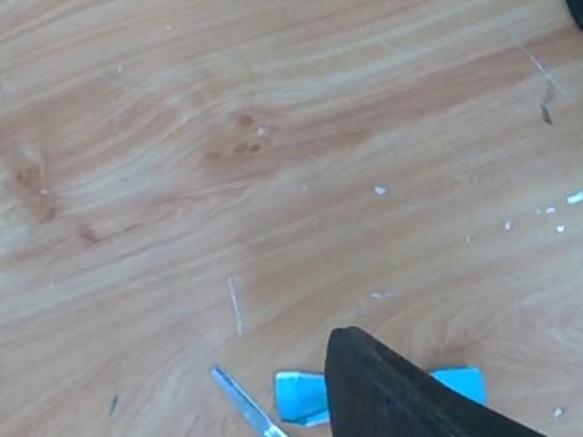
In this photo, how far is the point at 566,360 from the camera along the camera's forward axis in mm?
323

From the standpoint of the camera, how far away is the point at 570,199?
32.5cm

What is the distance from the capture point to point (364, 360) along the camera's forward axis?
127 millimetres

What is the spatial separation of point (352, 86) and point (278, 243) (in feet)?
0.219

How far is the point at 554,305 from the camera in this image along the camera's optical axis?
32.4 centimetres

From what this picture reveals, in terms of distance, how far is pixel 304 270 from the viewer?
330mm

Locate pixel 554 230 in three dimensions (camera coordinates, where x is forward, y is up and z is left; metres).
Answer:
(0.325, -0.004, -0.094)

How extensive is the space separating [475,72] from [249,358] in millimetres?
138

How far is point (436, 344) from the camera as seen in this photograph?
1.068 ft

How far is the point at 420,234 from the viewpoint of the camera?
0.328 m

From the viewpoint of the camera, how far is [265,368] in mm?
328

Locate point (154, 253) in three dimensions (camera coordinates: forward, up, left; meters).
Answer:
(0.333, -0.014, 0.056)

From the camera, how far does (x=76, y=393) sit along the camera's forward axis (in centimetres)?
33.2

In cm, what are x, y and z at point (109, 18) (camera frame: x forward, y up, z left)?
(33.9, 8.2, 7.5)

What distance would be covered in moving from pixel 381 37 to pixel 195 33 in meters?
0.073

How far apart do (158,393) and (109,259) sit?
57mm

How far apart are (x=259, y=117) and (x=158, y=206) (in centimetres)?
5.3

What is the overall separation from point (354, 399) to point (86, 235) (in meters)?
0.225
